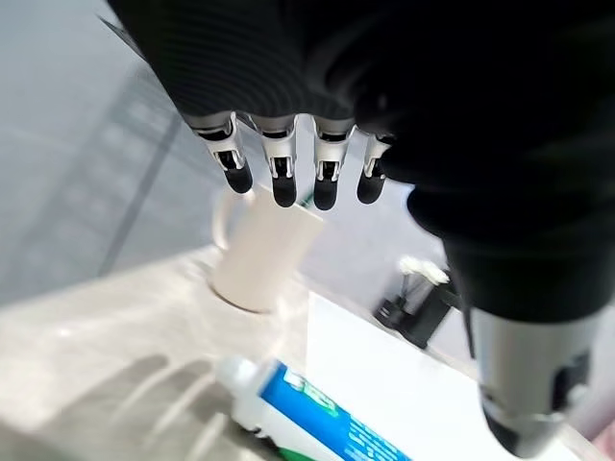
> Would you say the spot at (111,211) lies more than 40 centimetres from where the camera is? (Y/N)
Y.
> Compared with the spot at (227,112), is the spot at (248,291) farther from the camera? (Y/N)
Y.
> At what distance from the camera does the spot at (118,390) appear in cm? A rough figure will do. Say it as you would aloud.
Eighteen centimetres.
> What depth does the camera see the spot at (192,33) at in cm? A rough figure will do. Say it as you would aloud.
Six centimetres.
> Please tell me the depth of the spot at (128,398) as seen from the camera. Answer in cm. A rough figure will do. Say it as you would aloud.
Eighteen centimetres.
